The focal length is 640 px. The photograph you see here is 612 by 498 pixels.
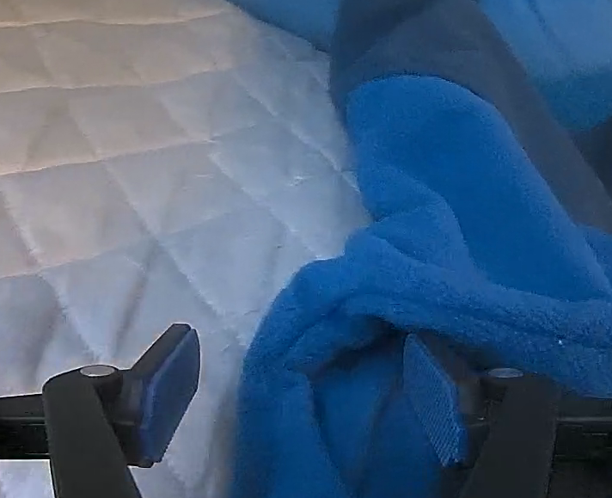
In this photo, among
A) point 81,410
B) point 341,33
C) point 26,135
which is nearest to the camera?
point 81,410

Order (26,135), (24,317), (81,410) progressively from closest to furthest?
1. (81,410)
2. (24,317)
3. (26,135)

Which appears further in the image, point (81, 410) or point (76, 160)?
point (76, 160)

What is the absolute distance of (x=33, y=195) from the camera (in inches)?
8.34

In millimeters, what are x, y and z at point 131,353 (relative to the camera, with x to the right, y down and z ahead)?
(-54, 33, 194)

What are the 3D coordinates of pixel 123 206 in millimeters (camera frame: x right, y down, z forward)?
(-67, -15, 229)

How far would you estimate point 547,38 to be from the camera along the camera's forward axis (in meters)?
0.371

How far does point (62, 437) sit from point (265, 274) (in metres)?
0.159

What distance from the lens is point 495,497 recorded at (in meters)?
0.069

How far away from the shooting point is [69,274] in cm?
20.0

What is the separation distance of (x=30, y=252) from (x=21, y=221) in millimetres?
13

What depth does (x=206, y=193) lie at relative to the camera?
25.2 centimetres

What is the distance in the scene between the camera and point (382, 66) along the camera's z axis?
0.273 m

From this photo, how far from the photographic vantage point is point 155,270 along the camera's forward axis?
8.57 inches

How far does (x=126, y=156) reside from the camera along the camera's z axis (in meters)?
0.246

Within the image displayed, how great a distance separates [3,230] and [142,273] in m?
0.050

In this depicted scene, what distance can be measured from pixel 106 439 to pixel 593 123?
39.2 centimetres

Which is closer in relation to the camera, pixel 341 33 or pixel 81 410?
pixel 81 410

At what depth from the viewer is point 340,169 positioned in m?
0.297

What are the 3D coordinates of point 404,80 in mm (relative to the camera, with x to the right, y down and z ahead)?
(41, -69, 255)

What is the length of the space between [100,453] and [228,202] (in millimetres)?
182

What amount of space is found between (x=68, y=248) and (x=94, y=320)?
2.9 centimetres
